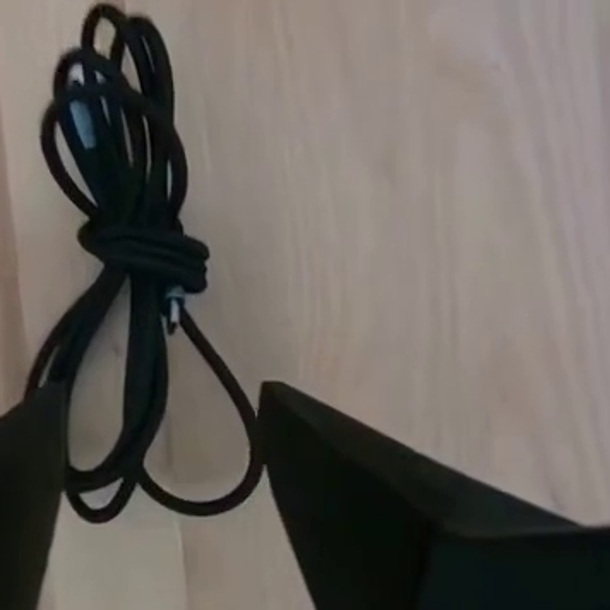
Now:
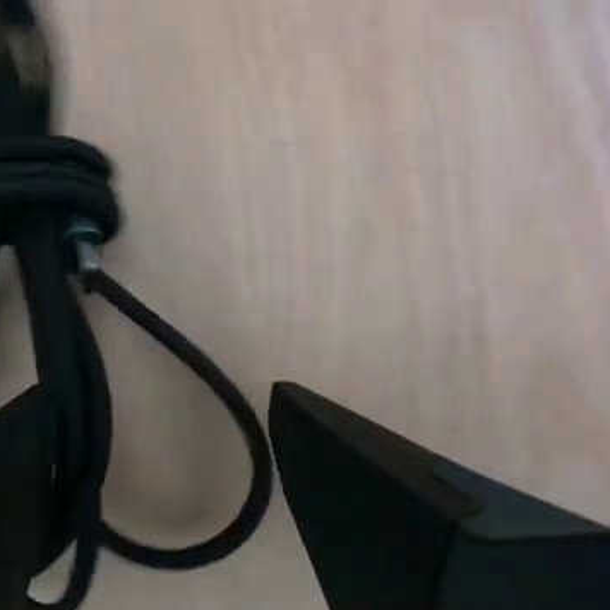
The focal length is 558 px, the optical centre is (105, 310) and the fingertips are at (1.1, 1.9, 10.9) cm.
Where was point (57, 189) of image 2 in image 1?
[168, 270]
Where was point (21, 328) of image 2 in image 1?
[124, 337]
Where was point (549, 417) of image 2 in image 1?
[496, 405]
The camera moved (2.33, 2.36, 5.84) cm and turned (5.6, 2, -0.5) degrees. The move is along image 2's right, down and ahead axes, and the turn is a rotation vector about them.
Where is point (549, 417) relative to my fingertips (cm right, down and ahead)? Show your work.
In image 1: (496, 405)
Lens distortion: small
Corrected for the turn = (496, 405) rotated by (-5.6, -2, 0.5) degrees = (475, 463)
Disparity in x = 475 − 549 = -74 px
Pixels from centre = 475 − 105 = 370 px
Depth = (focal length × move right − pixels from centre × move ahead) / disparity = (558 × 2.33 − 370 × 5.84) / (-74) = (1300.14 − 2160.8) / (-74) = -860.66 / (-74) = 11.6 cm
Right of the camera = (x − centre x) × depth / focal length = (549 − 105) × 11.6 / 558 = 9.2 cm
Down from the camera = (y − centre y) × depth / focal length = (417 − 310) × 11.6 / 558 = 2.2 cm
Offset = (right, down, depth) − fingertips = (9.2, 2.2, 11.6) − (1.1, 1.9, 10.9) = (8.1, 0.3, 0.7) cm
Is that point where the fingertips would close? no
